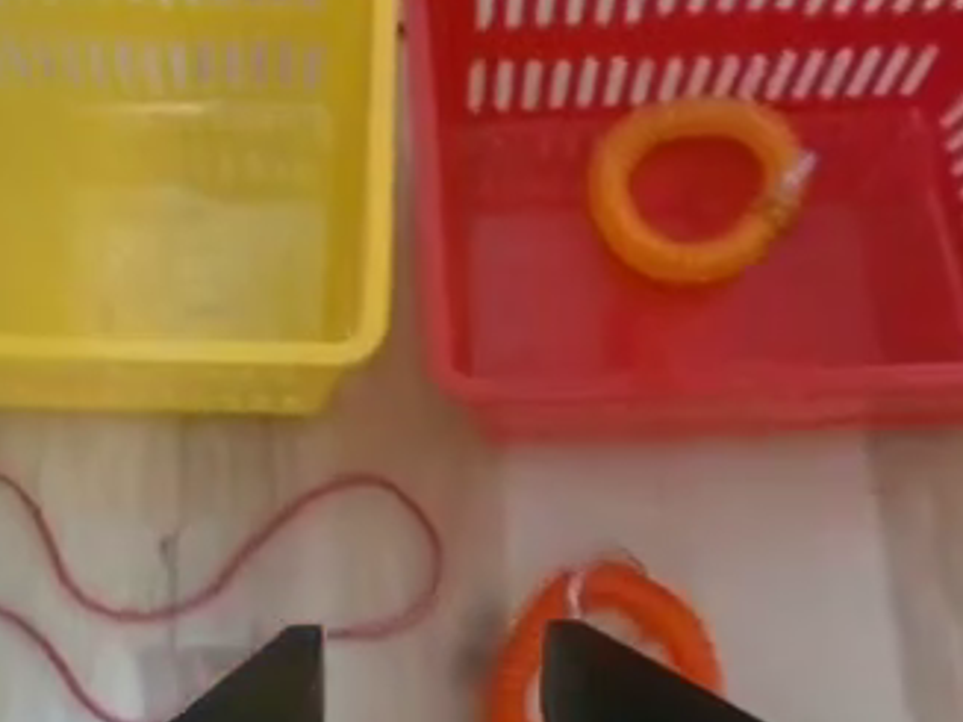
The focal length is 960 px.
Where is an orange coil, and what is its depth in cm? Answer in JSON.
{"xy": [699, 119], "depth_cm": 23.9}
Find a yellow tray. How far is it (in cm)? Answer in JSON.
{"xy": [7, 193], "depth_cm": 24.9}
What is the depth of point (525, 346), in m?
0.233
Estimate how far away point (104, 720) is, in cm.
21.2
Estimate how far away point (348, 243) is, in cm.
22.5
